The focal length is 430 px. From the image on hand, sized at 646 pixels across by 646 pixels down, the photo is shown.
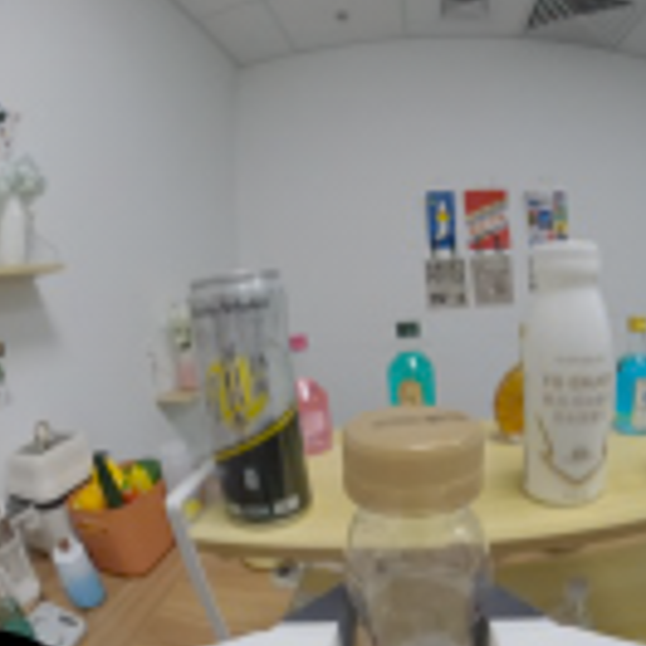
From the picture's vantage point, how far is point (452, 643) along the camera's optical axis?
0.080 m

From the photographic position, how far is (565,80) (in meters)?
1.737

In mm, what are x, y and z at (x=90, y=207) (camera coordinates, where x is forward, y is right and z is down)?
(1118, -715, -362)

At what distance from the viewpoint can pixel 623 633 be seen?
0.721 feet

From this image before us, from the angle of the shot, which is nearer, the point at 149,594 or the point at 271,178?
the point at 149,594

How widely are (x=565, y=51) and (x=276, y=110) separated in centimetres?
161.6

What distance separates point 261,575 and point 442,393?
1535mm

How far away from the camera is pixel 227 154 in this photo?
2.070 m

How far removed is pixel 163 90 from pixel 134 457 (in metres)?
1.369

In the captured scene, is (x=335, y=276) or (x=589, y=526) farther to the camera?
(x=335, y=276)

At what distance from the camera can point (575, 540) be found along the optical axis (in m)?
0.172

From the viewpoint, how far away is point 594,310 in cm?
18.9

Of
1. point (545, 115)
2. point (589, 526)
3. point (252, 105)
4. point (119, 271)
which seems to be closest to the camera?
point (589, 526)

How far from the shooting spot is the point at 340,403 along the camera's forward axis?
83.91 inches

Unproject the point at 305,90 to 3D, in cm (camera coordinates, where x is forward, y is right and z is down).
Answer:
(206.3, -14.5, -125.6)

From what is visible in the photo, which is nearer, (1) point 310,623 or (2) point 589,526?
(1) point 310,623

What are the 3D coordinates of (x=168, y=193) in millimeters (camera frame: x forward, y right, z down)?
(1558, -620, -517)

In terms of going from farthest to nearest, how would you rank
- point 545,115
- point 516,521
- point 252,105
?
point 252,105 > point 545,115 > point 516,521

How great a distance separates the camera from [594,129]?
1.726m

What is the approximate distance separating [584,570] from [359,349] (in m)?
1.768

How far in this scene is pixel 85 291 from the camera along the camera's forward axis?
1104 mm

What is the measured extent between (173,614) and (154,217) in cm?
130.7

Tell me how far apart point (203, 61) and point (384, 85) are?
3.056 feet
